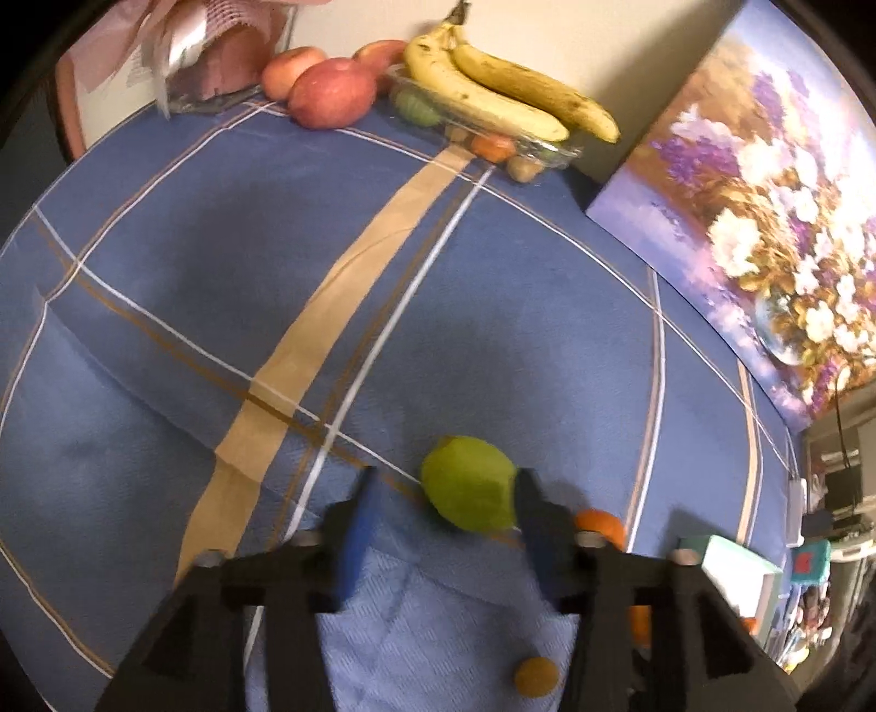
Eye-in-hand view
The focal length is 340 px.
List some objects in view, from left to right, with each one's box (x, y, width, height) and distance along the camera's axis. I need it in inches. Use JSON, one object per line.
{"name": "clear plastic fruit container", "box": [386, 65, 199, 118], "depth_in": 9.5}
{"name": "green fruit", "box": [392, 88, 50, 40], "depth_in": 8.7}
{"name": "green fruit", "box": [420, 436, 96, 97], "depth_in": 5.1}
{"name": "small brown fruit", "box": [445, 123, 26, 21], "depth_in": 9.7}
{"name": "orange fruit", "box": [470, 134, 46, 30], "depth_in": 9.6}
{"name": "small brown fruit", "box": [506, 156, 38, 27], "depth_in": 9.8}

